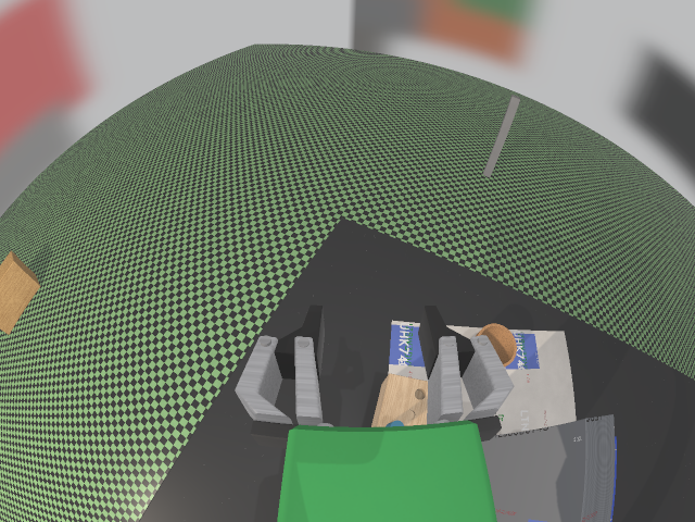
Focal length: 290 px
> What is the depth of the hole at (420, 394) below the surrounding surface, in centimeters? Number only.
1.0
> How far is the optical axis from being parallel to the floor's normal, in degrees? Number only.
36
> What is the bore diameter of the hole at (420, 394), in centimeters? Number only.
1.3
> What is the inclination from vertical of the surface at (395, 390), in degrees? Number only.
90
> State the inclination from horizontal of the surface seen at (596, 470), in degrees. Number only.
11
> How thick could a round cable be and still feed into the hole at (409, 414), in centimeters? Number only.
1.2
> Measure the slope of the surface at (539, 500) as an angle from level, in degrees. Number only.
79
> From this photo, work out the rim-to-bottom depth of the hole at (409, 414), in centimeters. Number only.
0.3
